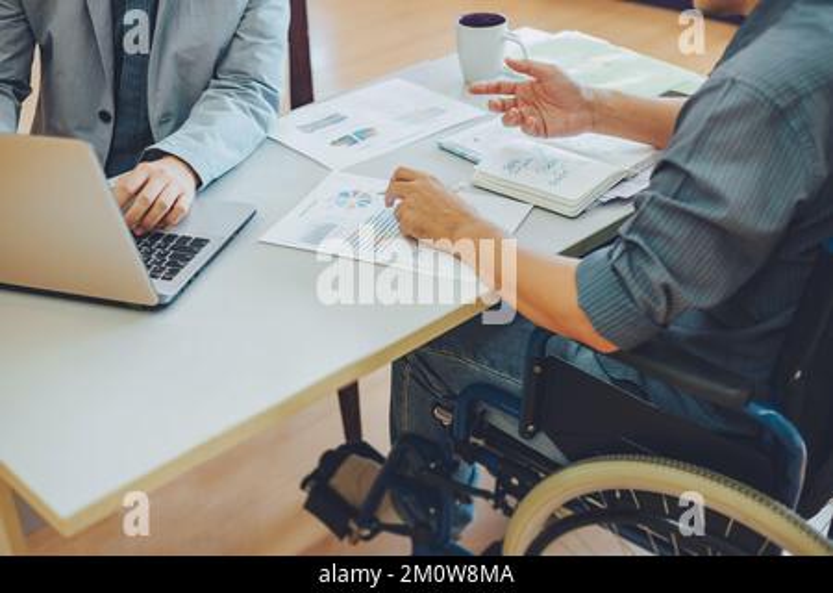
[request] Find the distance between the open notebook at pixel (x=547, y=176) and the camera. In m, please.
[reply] About 2.07 m.
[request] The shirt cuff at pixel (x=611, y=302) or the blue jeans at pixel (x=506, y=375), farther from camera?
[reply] the blue jeans
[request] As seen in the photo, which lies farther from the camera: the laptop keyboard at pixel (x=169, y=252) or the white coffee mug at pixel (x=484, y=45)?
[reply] The white coffee mug, it's more distant.
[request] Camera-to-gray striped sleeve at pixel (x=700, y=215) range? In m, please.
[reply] It's 1.69 m away.
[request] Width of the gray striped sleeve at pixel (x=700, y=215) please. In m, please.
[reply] Approximately 0.16 m.
